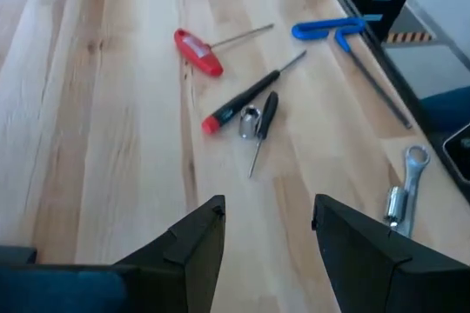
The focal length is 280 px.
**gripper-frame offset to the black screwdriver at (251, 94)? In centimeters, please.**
The hand-frame displacement from the fingertips to the black screwdriver at (251, 94) is 1 cm to the left, 2 cm up and 18 cm forward.

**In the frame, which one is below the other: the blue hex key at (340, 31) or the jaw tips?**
The jaw tips appear below the blue hex key at (340, 31) in the frame.

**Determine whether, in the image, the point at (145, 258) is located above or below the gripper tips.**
The point at (145, 258) appears below the gripper tips in the image.

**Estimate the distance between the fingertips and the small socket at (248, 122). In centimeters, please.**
roughly 14 cm

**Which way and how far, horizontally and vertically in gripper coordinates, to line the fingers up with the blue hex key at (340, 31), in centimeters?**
Aligning the claw with the blue hex key at (340, 31) in the gripper's frame takes 10 cm to the right and 9 cm up.

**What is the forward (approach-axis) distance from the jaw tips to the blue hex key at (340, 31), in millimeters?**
288 mm.

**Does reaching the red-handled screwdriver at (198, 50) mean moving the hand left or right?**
Pretty sure it's left.

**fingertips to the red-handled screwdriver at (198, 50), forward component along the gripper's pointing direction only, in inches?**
Something like 9 in.

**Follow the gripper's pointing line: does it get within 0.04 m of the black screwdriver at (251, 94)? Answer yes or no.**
Yes

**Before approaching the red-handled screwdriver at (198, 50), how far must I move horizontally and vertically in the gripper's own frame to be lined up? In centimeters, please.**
It's 6 cm to the left and 6 cm up in the gripper's frame.

